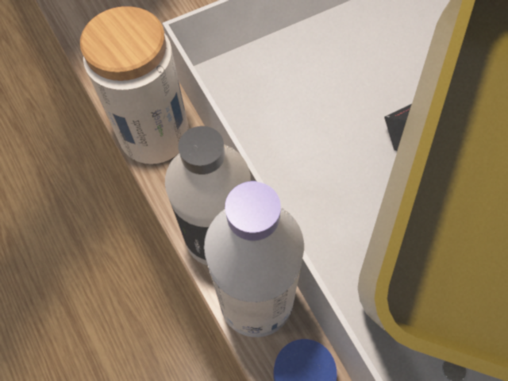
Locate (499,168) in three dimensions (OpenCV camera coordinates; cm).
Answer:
(19.5, -1.7, 42.8)

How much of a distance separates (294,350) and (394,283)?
0.10m

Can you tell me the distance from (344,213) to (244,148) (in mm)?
117

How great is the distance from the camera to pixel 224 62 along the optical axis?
580mm

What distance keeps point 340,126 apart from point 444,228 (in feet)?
0.54

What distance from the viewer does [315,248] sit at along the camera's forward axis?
0.49 m

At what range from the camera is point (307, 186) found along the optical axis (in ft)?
1.68

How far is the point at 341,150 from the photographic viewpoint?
20.88 inches

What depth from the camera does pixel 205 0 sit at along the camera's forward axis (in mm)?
623

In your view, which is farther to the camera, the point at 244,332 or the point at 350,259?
the point at 350,259

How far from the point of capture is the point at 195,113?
555mm

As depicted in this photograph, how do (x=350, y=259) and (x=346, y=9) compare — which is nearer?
(x=350, y=259)

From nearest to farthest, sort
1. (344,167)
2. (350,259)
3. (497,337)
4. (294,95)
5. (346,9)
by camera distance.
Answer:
1. (497,337)
2. (350,259)
3. (344,167)
4. (294,95)
5. (346,9)

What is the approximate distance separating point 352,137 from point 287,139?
0.06 meters

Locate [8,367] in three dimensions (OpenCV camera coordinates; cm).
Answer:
(-48.6, 34.9, 106.4)

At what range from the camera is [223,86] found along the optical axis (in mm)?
566

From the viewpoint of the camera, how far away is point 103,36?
0.41 metres
